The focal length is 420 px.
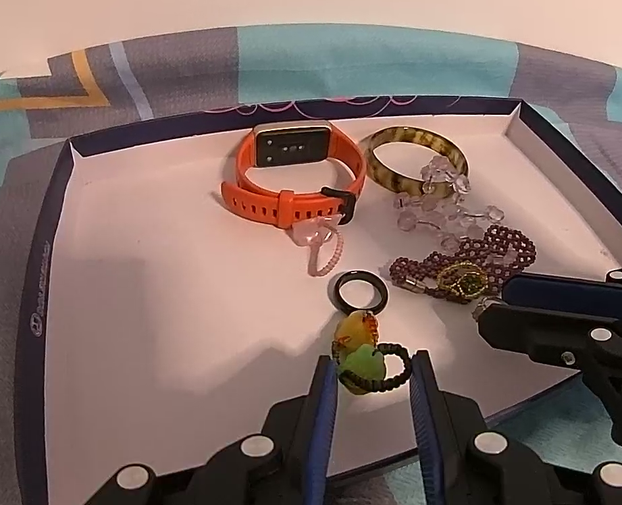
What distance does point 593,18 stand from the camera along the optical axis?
0.321m

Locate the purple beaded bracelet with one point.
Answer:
(491, 250)

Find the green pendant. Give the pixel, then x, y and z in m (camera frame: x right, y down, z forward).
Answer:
(363, 363), at (0.016, 0.034, 0.123)

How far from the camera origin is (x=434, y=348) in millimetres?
157

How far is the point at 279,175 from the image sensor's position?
0.726 ft

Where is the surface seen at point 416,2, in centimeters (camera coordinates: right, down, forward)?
(7.9, -20.7, 29.0)

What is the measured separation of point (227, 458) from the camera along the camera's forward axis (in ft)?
0.253

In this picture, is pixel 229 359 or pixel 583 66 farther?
pixel 583 66

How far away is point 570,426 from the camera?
134 mm

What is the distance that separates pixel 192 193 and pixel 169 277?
0.179 ft

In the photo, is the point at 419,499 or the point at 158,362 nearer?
the point at 419,499

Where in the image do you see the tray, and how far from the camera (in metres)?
(37,298), 0.133 metres

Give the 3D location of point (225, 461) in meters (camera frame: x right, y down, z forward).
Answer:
(-0.019, 0.042, 0.076)

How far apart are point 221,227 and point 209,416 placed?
0.296 ft

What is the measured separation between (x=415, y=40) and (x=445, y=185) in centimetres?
17.3

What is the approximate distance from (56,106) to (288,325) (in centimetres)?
24.7

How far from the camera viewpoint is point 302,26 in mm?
280

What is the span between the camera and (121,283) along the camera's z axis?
0.168 metres

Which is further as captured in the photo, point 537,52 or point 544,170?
point 537,52

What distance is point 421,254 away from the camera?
19.0 centimetres
